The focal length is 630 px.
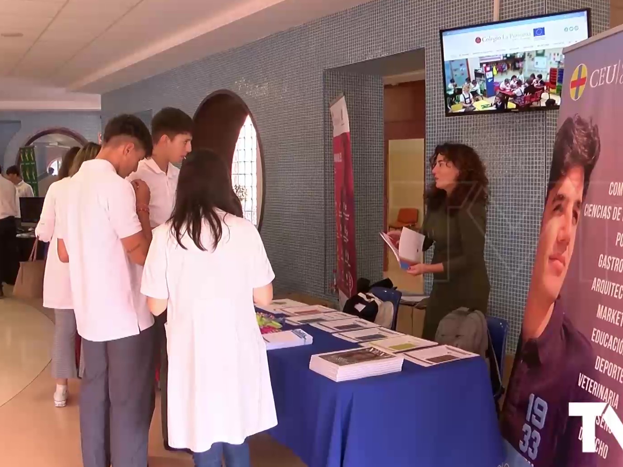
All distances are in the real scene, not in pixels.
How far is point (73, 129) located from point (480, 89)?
40.4 feet

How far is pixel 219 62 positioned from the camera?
662cm

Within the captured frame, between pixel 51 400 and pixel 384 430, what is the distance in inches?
110

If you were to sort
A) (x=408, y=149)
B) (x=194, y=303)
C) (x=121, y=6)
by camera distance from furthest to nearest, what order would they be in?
1. (x=408, y=149)
2. (x=121, y=6)
3. (x=194, y=303)

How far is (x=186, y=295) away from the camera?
216cm

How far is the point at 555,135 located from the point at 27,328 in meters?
5.10

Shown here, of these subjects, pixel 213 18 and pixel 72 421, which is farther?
pixel 213 18

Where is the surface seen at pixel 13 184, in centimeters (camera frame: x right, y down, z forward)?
(-393, -65, 811)

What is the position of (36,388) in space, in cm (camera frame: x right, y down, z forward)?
(-196, 110, 439)

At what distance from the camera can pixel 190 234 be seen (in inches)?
84.1

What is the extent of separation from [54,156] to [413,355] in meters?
13.6

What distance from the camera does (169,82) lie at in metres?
7.69

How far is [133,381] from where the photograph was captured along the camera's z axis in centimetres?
265

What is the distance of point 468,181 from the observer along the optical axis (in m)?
3.62

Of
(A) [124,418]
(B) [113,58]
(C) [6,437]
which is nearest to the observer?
(A) [124,418]

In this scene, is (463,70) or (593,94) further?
(463,70)

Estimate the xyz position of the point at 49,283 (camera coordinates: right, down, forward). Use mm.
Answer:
(-1564, 300, 3685)

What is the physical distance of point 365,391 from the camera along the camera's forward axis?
2.21 m

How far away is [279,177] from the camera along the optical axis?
5.75m

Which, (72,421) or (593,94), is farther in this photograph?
(72,421)

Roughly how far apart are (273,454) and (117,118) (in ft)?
6.21

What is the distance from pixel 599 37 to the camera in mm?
2306

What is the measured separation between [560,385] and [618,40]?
3.95 feet
